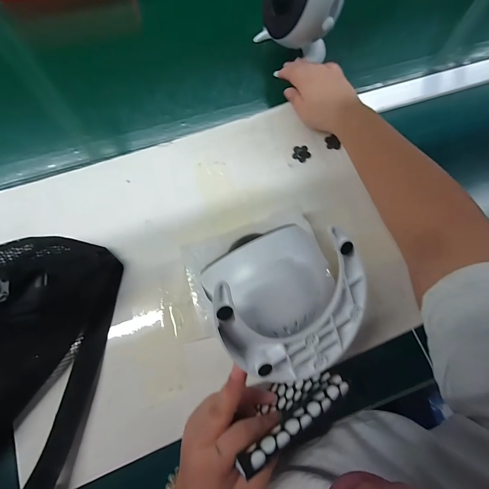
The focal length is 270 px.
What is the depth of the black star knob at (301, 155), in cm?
37.9
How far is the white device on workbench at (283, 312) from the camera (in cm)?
22.4
